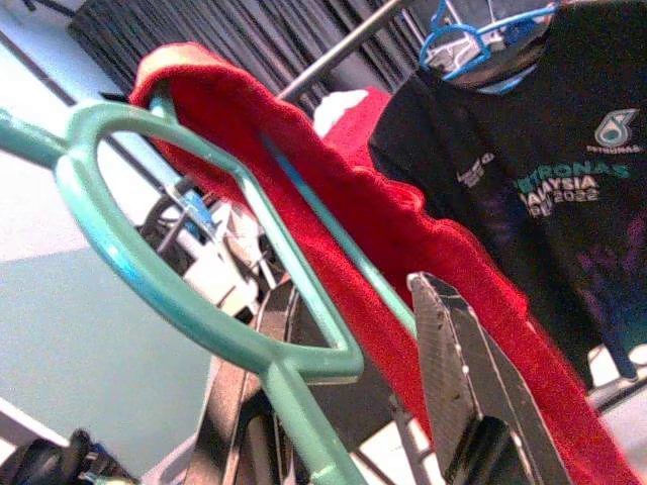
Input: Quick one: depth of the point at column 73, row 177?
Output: 63 millimetres
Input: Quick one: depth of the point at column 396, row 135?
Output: 551 millimetres
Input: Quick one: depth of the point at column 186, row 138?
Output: 108 millimetres
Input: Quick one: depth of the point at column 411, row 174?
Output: 565 millimetres
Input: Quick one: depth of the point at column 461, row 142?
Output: 530 millimetres
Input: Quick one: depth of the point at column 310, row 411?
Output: 66 millimetres
